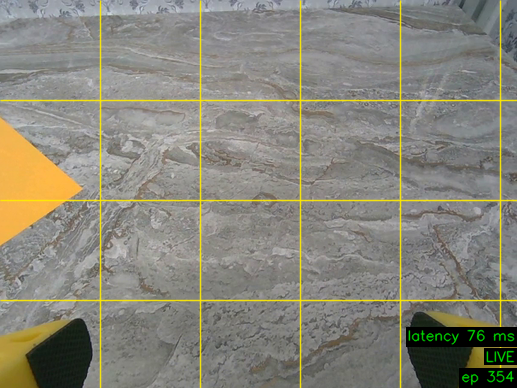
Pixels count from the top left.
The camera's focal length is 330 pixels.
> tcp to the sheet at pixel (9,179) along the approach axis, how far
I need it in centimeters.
13.0 cm
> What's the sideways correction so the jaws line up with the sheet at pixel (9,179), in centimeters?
15.2 cm to the left
